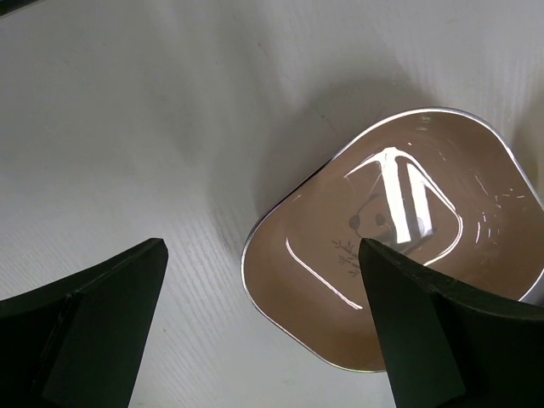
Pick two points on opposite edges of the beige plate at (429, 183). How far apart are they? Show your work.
True span ≈ 14.7 cm
Opposite edges: (254, 303), (526, 180)
Apparent span = √((526 − 254)² + (303 − 180)²) = 299 px
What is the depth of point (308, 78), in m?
0.159
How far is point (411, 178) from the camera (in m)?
0.184
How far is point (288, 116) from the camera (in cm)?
16.7
